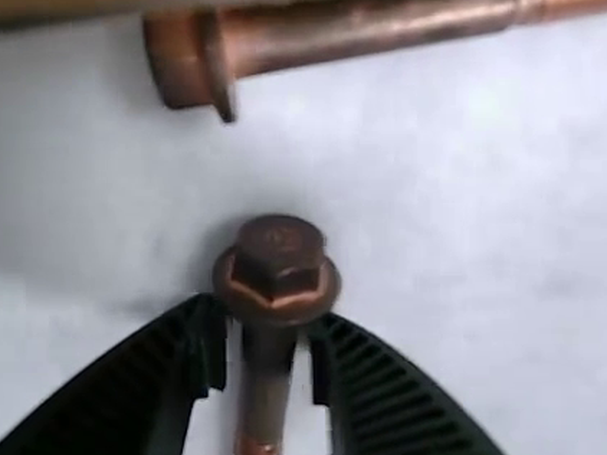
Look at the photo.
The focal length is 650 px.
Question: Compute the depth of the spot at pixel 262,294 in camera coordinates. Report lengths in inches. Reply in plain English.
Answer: The estimated depth of the spot at pixel 262,294 from the camera is 4.5 inches.

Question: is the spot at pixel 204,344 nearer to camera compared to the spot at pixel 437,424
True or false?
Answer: false

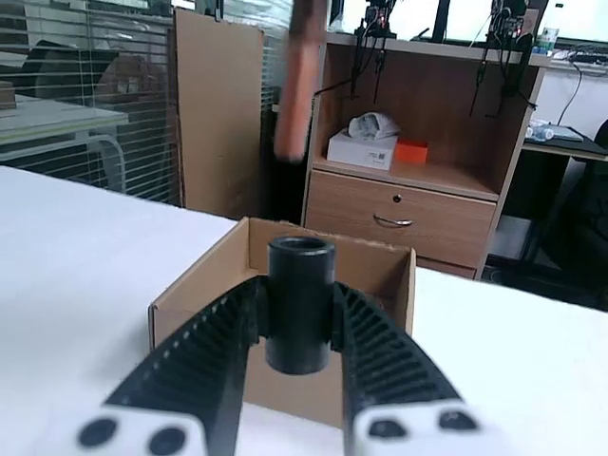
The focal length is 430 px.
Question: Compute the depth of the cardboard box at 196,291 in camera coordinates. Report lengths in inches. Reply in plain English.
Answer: The estimated depth of the cardboard box at 196,291 from the camera is 11.1 inches.

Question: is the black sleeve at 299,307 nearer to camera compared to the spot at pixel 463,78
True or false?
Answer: true

